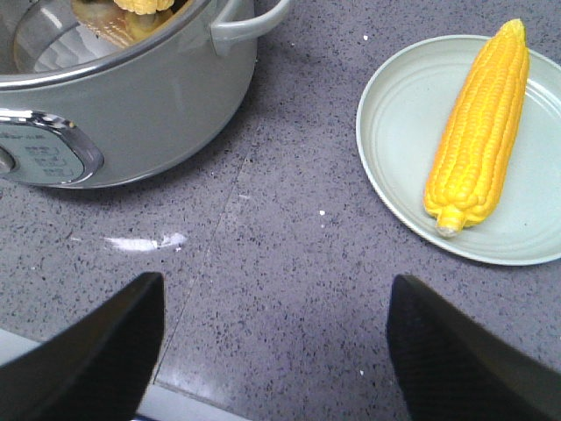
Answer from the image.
nearest to gripper (the cob at pixel column 468, row 173 | the plate): the cob
the pot left-right relation to gripper: left
the pot camera range: 9.5in
required vertical TCP shift to the pot, wrist frame: up 1.1in
